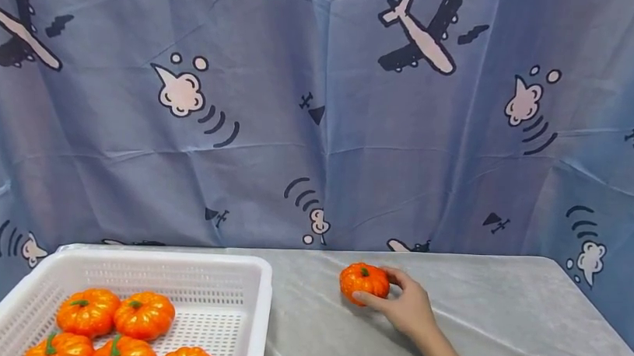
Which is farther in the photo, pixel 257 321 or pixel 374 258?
pixel 374 258

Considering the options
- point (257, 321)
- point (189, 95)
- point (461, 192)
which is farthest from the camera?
point (461, 192)

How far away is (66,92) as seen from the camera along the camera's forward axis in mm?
589

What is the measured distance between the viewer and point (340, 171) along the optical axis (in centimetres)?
66.7

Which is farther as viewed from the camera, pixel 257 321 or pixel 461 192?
pixel 461 192

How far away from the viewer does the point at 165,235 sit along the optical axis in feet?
2.383

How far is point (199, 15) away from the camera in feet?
1.871

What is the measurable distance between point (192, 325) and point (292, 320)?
0.527ft

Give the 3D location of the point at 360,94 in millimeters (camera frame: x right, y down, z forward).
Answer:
(71, -149, 628)

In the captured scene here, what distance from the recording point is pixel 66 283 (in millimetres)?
558

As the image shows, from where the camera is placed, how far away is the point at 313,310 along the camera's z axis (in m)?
0.609

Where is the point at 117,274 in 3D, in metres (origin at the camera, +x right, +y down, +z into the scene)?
(-0.367, 0.197, 0.660)

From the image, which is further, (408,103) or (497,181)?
(497,181)

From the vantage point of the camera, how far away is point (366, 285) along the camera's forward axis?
1.910 ft

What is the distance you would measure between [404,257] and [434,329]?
0.752ft

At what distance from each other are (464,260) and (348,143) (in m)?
0.355

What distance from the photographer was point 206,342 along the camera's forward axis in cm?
54.0

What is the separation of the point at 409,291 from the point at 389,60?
39.7 centimetres

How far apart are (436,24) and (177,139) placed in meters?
0.457

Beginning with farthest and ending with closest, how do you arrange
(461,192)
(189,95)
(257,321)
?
(461,192)
(189,95)
(257,321)

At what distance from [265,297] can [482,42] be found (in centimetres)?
51.3

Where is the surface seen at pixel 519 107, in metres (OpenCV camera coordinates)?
(0.340, -0.130, 0.650)

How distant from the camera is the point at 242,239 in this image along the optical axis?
736 mm
